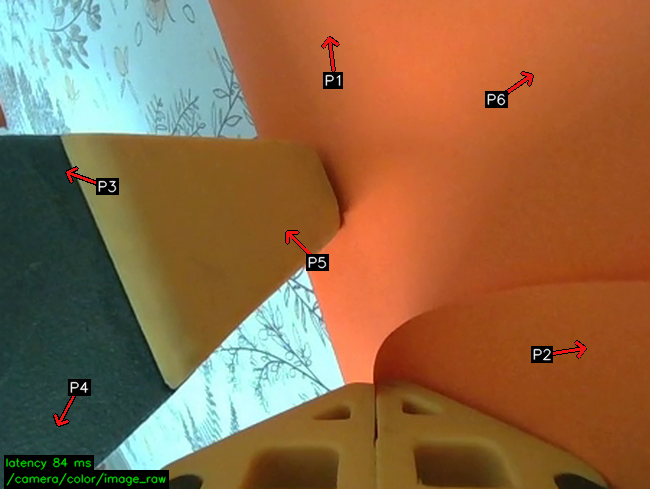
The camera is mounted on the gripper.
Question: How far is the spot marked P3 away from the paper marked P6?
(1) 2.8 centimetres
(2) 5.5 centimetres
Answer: 2

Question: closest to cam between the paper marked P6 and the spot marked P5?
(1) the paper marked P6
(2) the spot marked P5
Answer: 1

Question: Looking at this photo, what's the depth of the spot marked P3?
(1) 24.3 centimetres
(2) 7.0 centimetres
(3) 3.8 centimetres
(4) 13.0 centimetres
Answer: 2

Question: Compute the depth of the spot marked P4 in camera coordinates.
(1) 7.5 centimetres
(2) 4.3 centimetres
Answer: 1

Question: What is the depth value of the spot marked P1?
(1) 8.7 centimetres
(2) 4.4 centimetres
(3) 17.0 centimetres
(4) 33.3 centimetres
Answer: 1

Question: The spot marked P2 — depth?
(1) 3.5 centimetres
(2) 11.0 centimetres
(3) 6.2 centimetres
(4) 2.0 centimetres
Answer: 3

